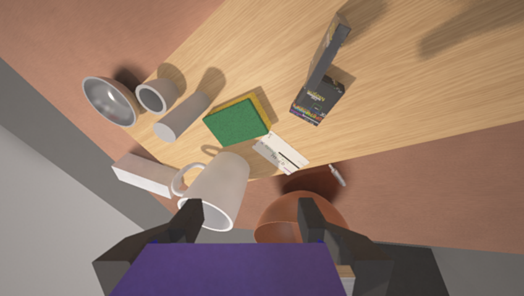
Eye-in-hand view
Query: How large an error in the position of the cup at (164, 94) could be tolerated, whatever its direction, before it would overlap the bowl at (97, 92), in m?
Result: ~0.03 meters
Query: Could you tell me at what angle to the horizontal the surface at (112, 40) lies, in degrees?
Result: ~0°
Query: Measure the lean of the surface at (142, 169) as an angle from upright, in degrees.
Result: ~0°
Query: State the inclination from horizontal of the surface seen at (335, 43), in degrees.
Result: ~0°
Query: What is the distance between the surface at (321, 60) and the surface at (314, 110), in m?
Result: ~0.09 meters
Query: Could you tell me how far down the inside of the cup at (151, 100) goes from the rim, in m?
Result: ~0.04 meters
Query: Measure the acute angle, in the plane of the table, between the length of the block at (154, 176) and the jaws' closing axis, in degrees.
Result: ~13°
